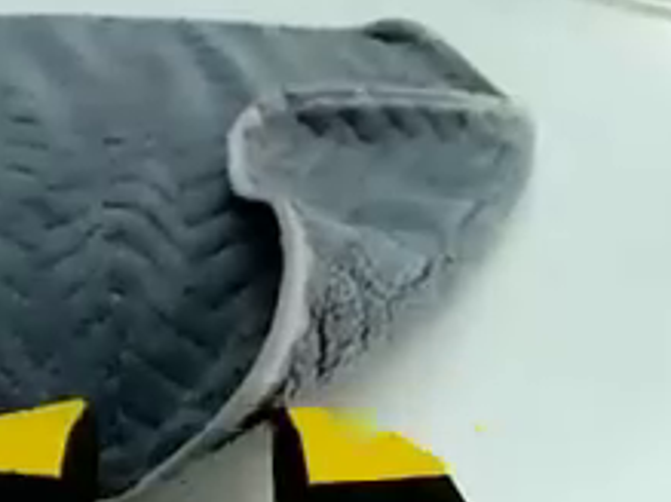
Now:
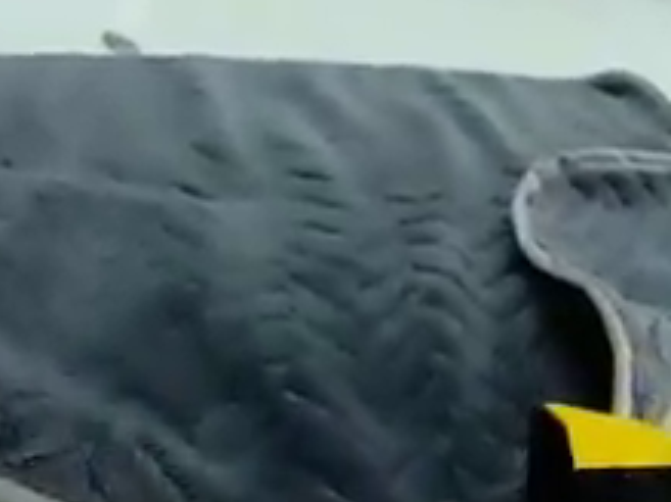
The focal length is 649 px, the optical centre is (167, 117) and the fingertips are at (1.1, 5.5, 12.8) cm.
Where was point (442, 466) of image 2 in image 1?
[105, 409]
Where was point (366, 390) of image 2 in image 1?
[25, 329]
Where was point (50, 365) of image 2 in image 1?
out of view
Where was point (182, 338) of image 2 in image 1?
out of view
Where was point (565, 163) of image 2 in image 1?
[293, 98]
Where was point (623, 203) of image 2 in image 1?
[362, 139]
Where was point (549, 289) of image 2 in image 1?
[261, 226]
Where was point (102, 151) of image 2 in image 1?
out of view
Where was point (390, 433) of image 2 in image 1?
[44, 372]
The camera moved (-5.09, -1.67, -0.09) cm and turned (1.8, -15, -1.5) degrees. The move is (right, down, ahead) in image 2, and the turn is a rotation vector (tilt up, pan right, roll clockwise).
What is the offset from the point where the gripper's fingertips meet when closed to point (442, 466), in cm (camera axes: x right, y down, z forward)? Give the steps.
In image 1: (105, 409)
Lens distortion: too large to triangulate
Depth by eye ~ 13.5 cm
Right of the camera ~ 6.9 cm
Down from the camera ~ 8.8 cm
From the fingertips = (right, down, depth) - fingertips = (6.9, 8.8, 13.5) - (1.1, 5.5, 12.8) = (5.8, 3.3, 0.7) cm
Is that point where the fingertips would close? no
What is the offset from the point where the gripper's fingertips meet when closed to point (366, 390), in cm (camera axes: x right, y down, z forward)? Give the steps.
In image 1: (25, 329)
Lens distortion: too large to triangulate
Depth by eye ~ 16.2 cm
Right of the camera ~ 5.5 cm
Down from the camera ~ 7.6 cm
From the fingertips = (right, down, depth) - fingertips = (5.5, 7.6, 16.2) - (1.1, 5.5, 12.8) = (4.4, 2.1, 3.4) cm
Is that point where the fingertips would close? no
